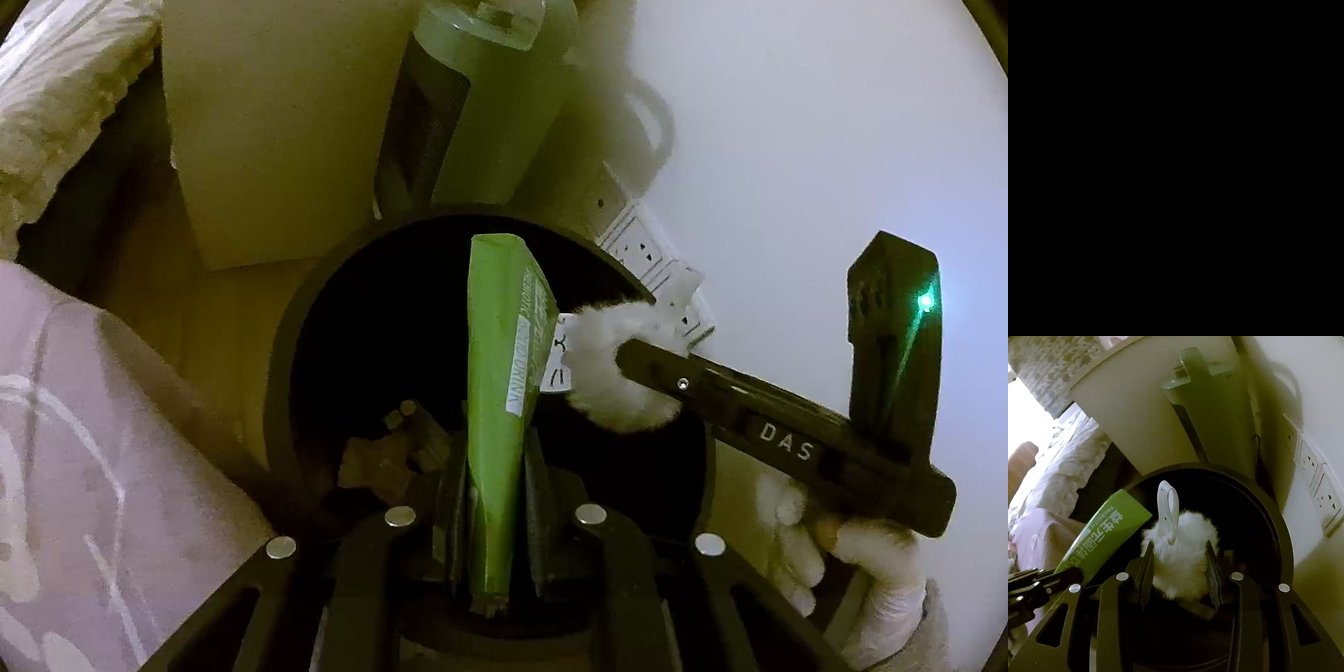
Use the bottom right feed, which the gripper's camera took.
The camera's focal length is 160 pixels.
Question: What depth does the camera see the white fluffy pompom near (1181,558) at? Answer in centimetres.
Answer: roughly 11.5 centimetres

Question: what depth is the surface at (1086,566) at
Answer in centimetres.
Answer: roughly 13.6 centimetres

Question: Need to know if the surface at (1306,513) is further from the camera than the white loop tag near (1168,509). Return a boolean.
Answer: true

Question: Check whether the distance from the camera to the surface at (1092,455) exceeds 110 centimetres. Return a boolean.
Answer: false

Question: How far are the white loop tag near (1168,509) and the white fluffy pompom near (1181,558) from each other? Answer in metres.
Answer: roughly 0.038 metres

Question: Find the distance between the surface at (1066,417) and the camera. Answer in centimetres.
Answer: roughly 158.3 centimetres

